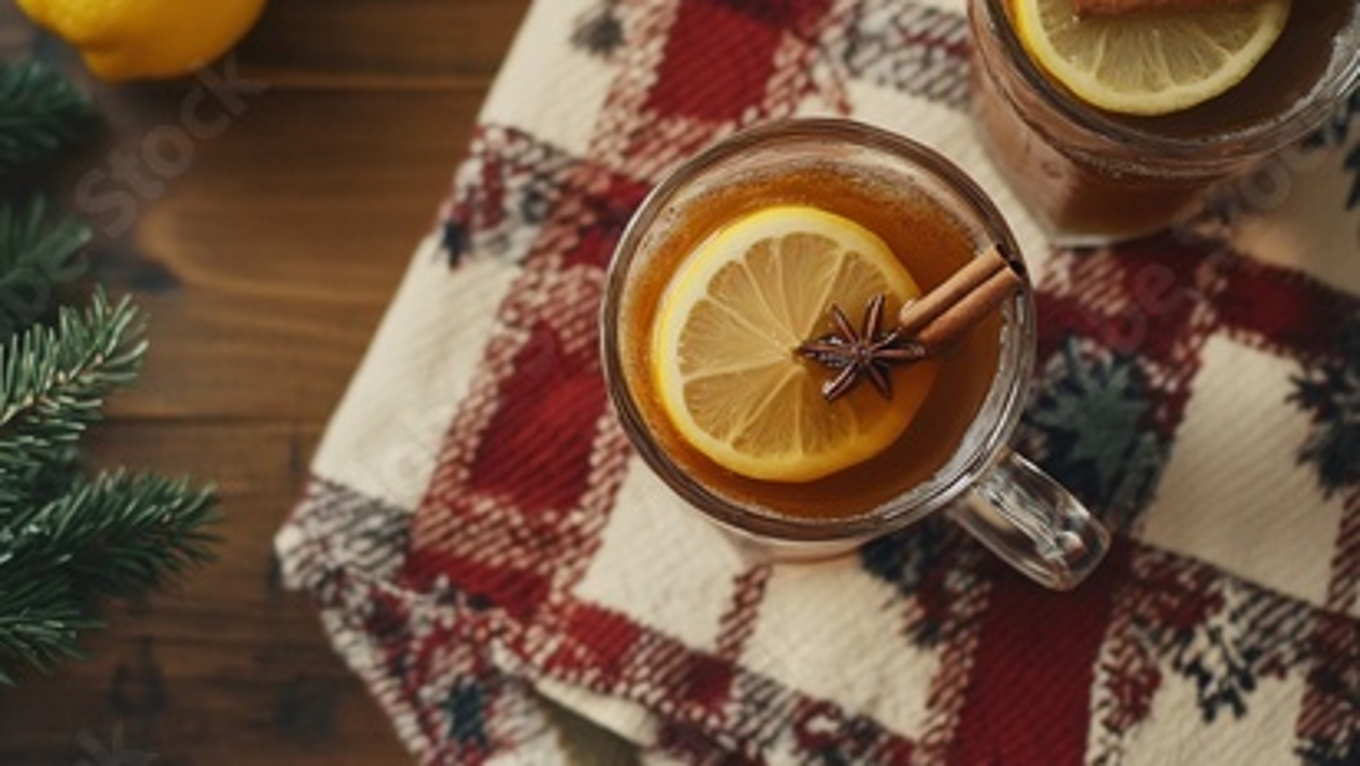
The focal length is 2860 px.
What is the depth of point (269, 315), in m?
0.718
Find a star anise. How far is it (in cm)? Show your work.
Position in the image: (859, 351)
Edges: (800, 354), (919, 345)
Size in the image = √((919 - 800)² + (354 - 345)²) = 119 px
Physical size ≈ 2.5 cm
Depth = focal length · physical size / size in the image = 2860 · 2.5 / 119 = 60.1 cm
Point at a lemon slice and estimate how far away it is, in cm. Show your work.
Position in the image: (764, 335)
Edges: (770, 480), (783, 206)
Size in the image = √((783 - 770)² + (480 - 206)²) = 274 px
Physical size ≈ 5.9 cm
Depth = focal length · physical size / size in the image = 2860 · 5.9 / 274 = 61.6 cm
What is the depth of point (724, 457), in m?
0.615
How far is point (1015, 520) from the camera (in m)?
0.631
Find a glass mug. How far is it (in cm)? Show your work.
Position in the image: (952, 404)
Edges: (681, 166), (1057, 582)
Size in the image = √((1057 - 681)² + (582 - 166)²) = 561 px
Physical size ≈ 12.4 cm
Depth = focal length · physical size / size in the image = 2860 · 12.4 / 561 = 63.2 cm
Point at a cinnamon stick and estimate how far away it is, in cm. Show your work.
Position in the image: (962, 298)
Edges: (906, 338), (1018, 262)
Size in the image = √((1018 - 906)² + (338 - 262)²) = 135 px
Physical size ≈ 2.9 cm
Depth = focal length · physical size / size in the image = 2860 · 2.9 / 135 = 61.4 cm
